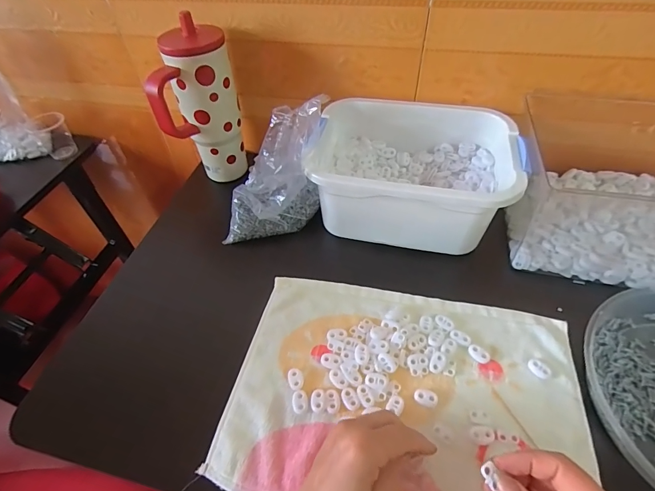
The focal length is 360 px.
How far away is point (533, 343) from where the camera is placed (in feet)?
1.310

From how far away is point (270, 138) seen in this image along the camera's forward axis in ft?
1.598

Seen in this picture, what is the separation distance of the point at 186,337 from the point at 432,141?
55.7 cm

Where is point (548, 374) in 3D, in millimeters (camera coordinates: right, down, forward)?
(221, 129, 374)

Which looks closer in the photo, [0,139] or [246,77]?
[246,77]

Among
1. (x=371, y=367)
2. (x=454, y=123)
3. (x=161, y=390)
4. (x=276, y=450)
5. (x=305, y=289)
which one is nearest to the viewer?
(x=276, y=450)

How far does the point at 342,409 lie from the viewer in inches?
14.10

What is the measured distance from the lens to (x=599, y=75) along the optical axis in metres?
0.453

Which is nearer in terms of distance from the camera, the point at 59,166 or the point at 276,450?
the point at 276,450

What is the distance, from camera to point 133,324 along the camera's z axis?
57.2 centimetres

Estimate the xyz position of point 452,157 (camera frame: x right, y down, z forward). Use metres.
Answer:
(0.179, -0.126, 0.526)

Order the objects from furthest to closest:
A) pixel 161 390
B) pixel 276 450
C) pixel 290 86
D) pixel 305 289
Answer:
1. pixel 161 390
2. pixel 290 86
3. pixel 305 289
4. pixel 276 450

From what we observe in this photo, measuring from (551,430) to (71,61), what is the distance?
855mm

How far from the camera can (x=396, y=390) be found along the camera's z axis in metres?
0.369

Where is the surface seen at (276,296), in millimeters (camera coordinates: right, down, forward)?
(-63, 63, 448)

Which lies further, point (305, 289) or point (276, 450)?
point (305, 289)

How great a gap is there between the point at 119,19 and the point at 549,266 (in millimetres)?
702

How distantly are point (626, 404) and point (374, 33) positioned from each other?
0.497 metres

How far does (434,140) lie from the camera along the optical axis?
21.34 inches

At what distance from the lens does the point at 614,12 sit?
0.408m

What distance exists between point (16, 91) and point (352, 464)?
3.031 ft

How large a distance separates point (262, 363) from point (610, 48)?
540 millimetres

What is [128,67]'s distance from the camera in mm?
602
